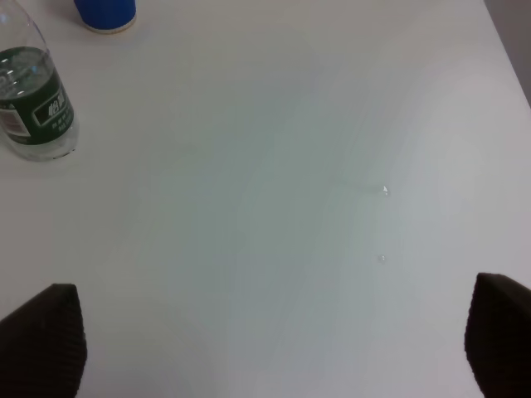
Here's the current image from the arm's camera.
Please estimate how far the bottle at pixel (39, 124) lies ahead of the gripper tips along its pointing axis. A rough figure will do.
approximately 12 in

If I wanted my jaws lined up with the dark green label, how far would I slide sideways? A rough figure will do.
left by 7 in

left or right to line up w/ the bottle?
left

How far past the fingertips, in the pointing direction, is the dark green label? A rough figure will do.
approximately 11 in

